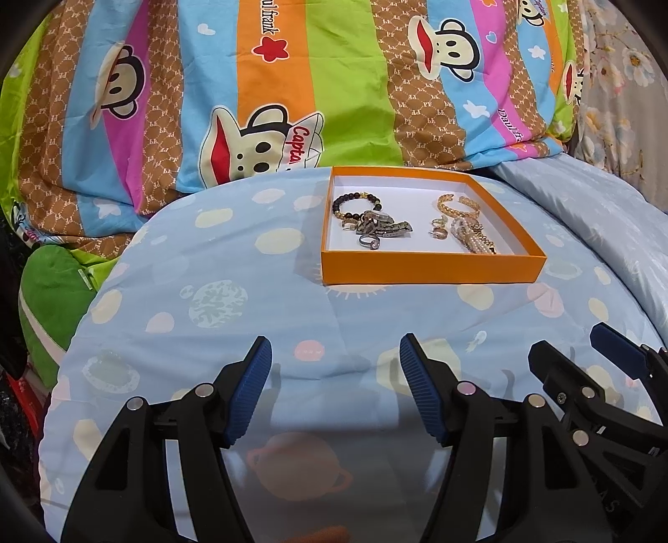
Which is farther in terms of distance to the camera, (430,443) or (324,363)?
(324,363)

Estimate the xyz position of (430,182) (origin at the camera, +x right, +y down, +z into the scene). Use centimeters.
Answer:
(14.1, -13.0, 34.1)

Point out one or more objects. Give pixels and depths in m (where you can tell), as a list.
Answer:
- dark beaded bracelet (355, 201)
- silver watch (382, 226): 0.251 m
- green cushion (54, 288)
- orange box (430, 265): 0.186 m
- gold chain bracelet (457, 205)
- blue planet-print quilt (209, 301): 0.190 m

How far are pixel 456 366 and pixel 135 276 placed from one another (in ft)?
0.997

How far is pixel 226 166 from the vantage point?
0.365 m

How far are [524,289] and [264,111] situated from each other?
0.434 metres

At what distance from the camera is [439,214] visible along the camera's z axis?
29.1 cm

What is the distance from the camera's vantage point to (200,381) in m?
0.138

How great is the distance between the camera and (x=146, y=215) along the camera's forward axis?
0.378 metres

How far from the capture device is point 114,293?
19.6cm

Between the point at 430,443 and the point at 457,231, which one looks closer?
the point at 430,443

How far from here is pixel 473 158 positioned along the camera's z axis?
0.408m

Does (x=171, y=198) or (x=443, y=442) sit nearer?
(x=443, y=442)

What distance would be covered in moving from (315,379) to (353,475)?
0.062 metres

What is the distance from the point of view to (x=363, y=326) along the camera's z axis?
171mm

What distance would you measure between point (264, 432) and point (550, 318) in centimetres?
23.3

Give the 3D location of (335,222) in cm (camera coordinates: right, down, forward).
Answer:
(0.2, -5.3, 27.3)

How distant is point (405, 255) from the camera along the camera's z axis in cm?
18.2
